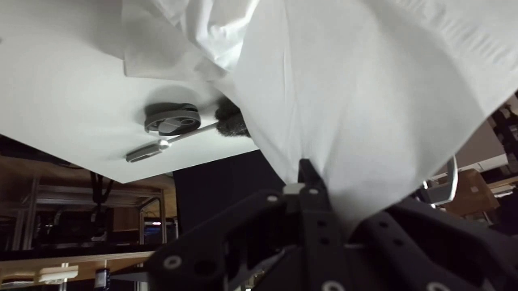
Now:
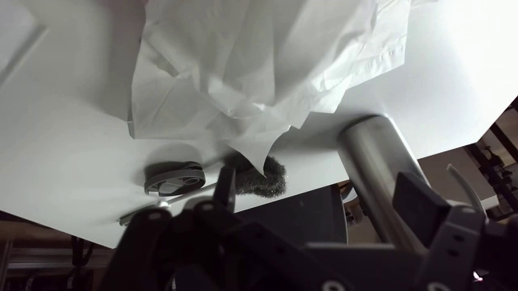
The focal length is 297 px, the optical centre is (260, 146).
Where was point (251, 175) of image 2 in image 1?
[241, 117]
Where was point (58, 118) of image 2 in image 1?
[59, 55]
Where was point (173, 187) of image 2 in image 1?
[171, 127]
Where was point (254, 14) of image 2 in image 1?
out of view
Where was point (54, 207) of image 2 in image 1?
[65, 141]
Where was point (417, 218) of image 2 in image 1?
on the gripper
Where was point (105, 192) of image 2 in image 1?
[110, 129]
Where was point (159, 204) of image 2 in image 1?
[160, 143]
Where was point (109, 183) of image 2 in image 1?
[113, 121]
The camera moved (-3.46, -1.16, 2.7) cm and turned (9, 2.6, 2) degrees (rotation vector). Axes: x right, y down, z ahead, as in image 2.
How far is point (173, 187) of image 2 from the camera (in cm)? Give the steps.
Match in image 1: (171, 127)
Lens distortion: small
With the camera's turn undone = (171, 127) rotated by (-9, -2.6, -2) degrees = (156, 177)
Parallax in x = 156 − 173 = -17 px
Pixels from centre = 156 − 260 = -104 px
Depth = (focal length × move right − pixels from centre × move ahead) / parallax = (297 × (-3.46) − (-104) × 2.7) / (-17) = (-1027.62 − (-280.8)) / (-17) = -746.82 / (-17) = 43.9 cm
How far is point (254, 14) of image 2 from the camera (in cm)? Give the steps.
Match in image 1: out of view, so can't triangulate
Depth by eye ≈ 22.3 cm
